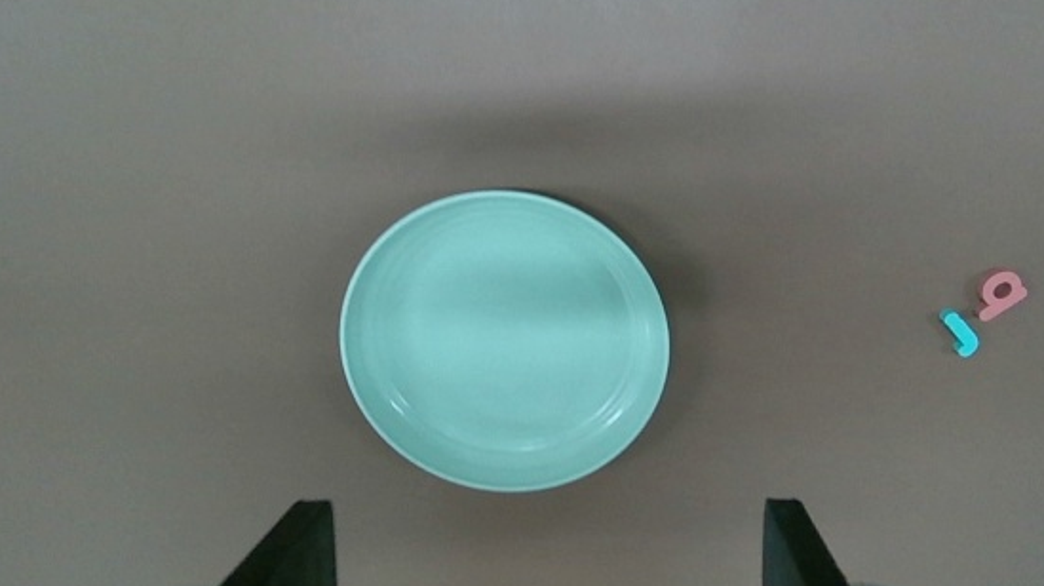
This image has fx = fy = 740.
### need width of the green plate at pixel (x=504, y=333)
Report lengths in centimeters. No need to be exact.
around 20 centimeters

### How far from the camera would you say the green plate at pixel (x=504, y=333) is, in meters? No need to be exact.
around 0.46 meters

